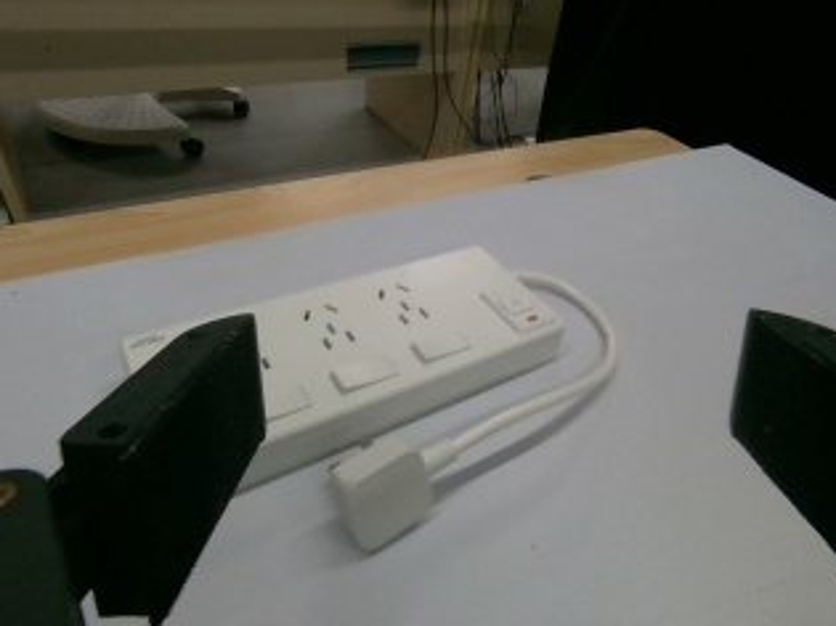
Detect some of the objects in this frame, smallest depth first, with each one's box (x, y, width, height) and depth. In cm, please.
white power strip: [122, 247, 441, 244], 28.0 cm
white office chair base: [37, 93, 167, 63], 168.3 cm

